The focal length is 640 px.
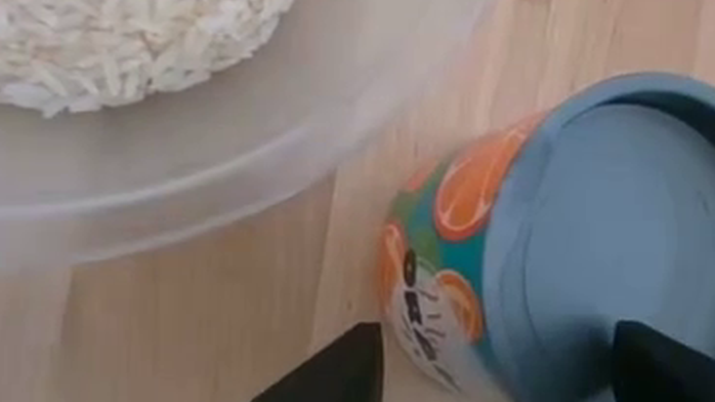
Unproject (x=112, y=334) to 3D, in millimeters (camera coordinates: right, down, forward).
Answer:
(-47, 26, 128)

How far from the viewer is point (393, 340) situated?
14.2 centimetres

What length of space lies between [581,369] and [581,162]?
3.3cm

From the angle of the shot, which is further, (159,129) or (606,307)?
(159,129)

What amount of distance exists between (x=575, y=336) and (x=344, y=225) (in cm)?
6.0

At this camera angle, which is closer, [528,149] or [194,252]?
[528,149]

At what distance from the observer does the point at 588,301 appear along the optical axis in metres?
0.098

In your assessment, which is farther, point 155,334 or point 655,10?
point 655,10

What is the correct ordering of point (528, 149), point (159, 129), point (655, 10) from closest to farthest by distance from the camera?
point (528, 149), point (159, 129), point (655, 10)

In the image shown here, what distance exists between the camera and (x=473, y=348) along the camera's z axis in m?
0.096

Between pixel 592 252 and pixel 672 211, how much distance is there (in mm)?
17

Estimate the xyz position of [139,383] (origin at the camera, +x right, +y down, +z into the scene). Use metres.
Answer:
(-0.042, 0.036, 0.128)

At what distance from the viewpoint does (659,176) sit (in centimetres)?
10.1

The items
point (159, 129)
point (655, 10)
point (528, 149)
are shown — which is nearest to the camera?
point (528, 149)

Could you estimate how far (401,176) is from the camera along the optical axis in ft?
0.476

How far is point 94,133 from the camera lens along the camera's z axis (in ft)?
0.398

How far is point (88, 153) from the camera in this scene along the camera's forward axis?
4.76 inches

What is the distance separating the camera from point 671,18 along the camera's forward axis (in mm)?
167

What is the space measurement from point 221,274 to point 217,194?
5.0 centimetres

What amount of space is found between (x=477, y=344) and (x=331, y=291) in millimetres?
51

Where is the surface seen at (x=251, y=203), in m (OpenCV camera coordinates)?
(-0.014, 0.001, 0.090)

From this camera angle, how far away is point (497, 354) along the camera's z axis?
90 mm

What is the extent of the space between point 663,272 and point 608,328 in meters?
0.014
